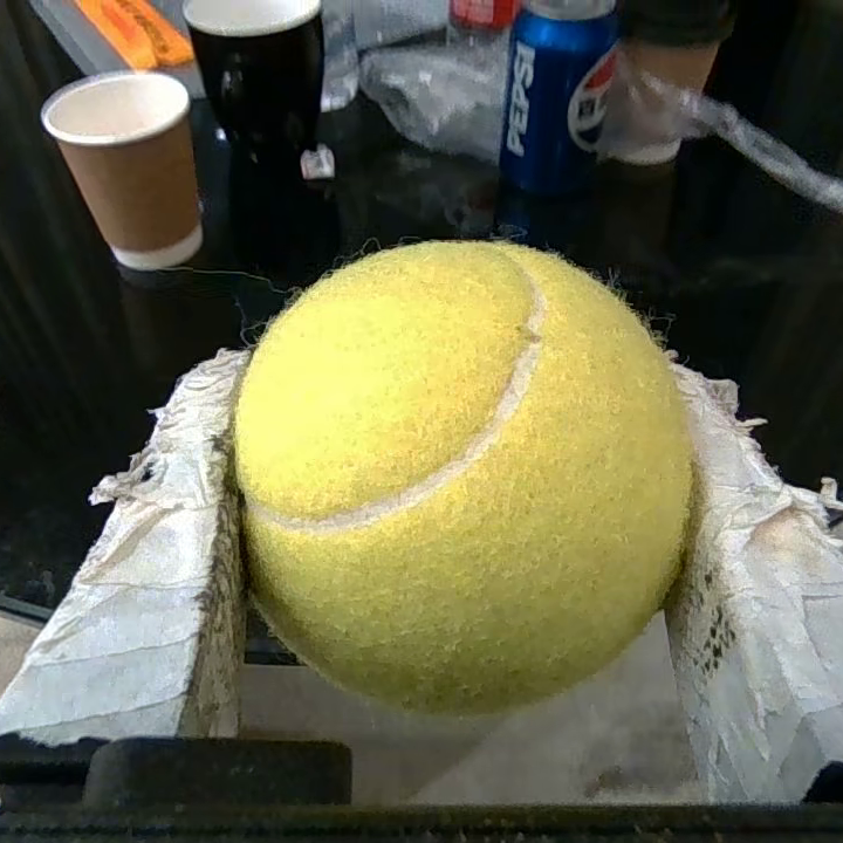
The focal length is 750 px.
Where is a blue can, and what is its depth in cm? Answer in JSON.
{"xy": [560, 72], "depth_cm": 44.9}
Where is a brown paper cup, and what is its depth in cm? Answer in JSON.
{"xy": [117, 115], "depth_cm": 45.9}
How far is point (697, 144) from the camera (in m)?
0.540
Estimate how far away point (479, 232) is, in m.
0.492
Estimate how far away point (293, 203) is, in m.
0.519
